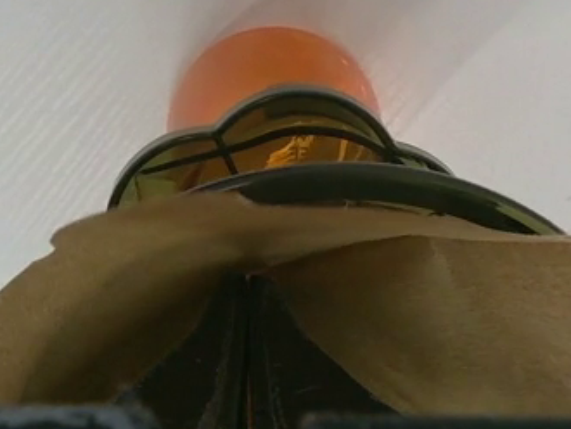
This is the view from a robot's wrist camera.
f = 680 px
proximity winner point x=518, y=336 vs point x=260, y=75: Point x=518, y=336
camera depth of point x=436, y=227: 11 cm
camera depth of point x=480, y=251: 12 cm
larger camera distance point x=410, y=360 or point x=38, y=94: Point x=38, y=94
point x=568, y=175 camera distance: 31 cm
